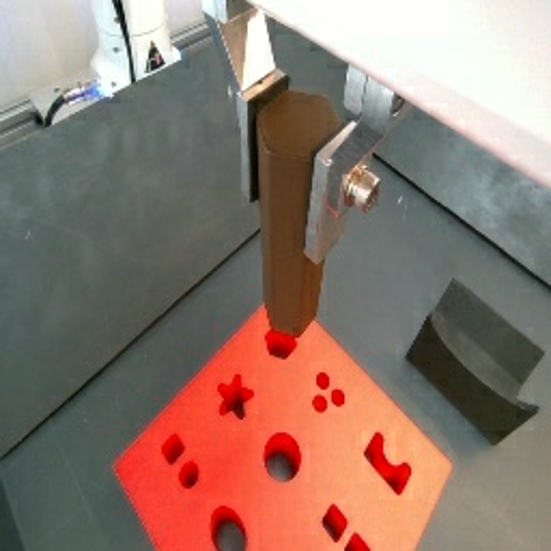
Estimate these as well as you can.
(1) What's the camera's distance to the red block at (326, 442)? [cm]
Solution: 32.8 cm
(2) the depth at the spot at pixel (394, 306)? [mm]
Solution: 469 mm
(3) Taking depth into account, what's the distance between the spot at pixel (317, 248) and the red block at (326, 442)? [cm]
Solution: 23.6 cm
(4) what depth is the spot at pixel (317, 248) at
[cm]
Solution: 13.4 cm
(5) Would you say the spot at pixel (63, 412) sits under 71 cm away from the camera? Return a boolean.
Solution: True
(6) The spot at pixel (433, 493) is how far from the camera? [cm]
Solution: 30.9 cm
